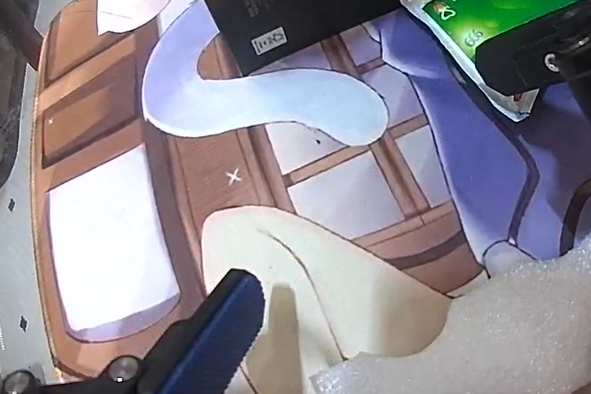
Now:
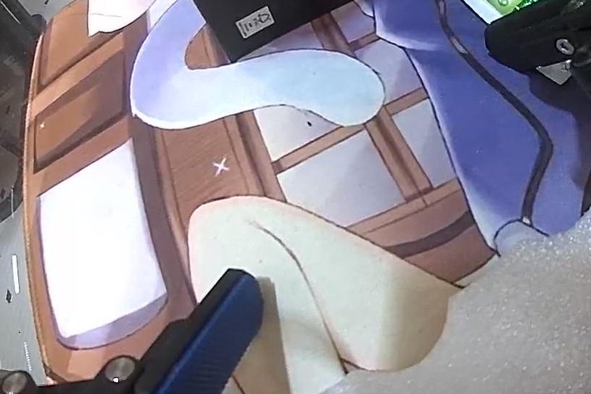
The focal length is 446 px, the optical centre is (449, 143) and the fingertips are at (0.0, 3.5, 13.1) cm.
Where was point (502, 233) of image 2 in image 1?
[490, 252]
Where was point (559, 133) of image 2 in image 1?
[543, 166]
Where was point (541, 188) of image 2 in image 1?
[526, 213]
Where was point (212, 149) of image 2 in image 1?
[225, 159]
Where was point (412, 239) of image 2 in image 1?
[409, 253]
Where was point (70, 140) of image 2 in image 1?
[80, 139]
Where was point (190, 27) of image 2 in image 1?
[202, 36]
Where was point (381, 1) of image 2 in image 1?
[388, 26]
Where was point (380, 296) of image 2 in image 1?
[380, 301]
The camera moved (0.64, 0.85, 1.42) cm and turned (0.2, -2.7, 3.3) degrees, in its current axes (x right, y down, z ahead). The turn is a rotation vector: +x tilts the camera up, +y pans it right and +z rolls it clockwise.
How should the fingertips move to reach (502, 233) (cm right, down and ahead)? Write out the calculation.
Match in image 1: (490, 252)
Lens distortion: small
Without the rotation = (490, 252) rotated by (-0.2, 2.7, -3.3) degrees = (518, 251)
Parallax in y = 251 - 233 = 18 px
Pixels from centre = 251 - 143 = 108 px
Depth = (focal length * move down - pixels from centre * move ahead) / parallax = (446 * 0.85 - 108 * 1.42) / 18 = (379.1 - 153.36) / 18 = 225.74 / 18 = 12.5 cm
Right of the camera = (x - centre x) * depth / focal length = (502 - 449) * 12.5 / 446 = 1.5 cm
Down from the camera = (y - centre y) * depth / focal length = (233 - 143) * 12.5 / 446 = 2.5 cm
From the fingertips = (right, down, depth) - fingertips = (1.5, 2.5, 12.5) - (0.0, 3.5, 13.1) = (1.5, -1.0, -0.6) cm
Between the fingers? yes
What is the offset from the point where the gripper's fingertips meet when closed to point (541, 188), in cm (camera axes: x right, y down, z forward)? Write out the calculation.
Match in image 1: (526, 213)
Lens distortion: small
Without the rotation = (526, 213) rotated by (-0.2, 2.7, -3.3) degrees = (552, 210)
Parallax in y = 210 - 188 = 22 px
Pixels from centre = 210 - 143 = 67 px
Depth = (focal length * move down - pixels from centre * move ahead) / parallax = (446 * 0.85 - 67 * 1.42) / 22 = (379.1 - 95.14) / 22 = 283.96 / 22 = 12.9 cm
Right of the camera = (x - centre x) * depth / focal length = (541 - 449) * 12.9 / 446 = 2.7 cm
Down from the camera = (y - centre y) * depth / focal length = (188 - 143) * 12.9 / 446 = 1.3 cm
From the fingertips = (right, down, depth) - fingertips = (2.7, 1.3, 12.9) - (0.0, 3.5, 13.1) = (2.7, -2.2, -0.2) cm
Between the fingers? no
